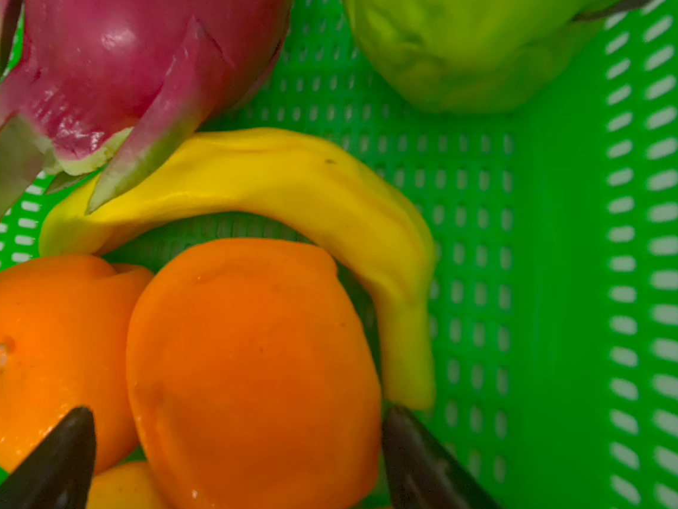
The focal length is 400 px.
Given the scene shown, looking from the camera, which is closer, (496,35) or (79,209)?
(496,35)

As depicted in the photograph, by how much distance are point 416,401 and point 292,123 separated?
0.331 feet

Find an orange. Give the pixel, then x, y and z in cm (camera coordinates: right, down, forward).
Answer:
[252,379], at (-2.2, 2.9, 10.2)

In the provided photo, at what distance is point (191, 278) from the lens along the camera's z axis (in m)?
0.104

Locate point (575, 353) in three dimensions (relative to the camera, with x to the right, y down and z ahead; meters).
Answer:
(0.061, 0.023, 0.132)

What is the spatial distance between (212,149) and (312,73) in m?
0.058

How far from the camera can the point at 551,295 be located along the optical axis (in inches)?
5.45

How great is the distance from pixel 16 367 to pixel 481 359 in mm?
143

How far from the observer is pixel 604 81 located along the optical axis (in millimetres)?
128

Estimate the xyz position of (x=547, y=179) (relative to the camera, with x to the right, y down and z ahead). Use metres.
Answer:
(0.061, -0.023, 0.141)

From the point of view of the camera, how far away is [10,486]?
0.062 meters

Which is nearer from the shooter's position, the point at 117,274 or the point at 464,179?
the point at 117,274

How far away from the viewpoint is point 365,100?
0.155 m

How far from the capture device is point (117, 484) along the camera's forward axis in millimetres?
103

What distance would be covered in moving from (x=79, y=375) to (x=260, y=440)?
55mm

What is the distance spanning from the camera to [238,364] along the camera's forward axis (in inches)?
4.00

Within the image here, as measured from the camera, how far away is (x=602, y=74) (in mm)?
128

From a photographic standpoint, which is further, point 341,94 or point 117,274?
point 341,94
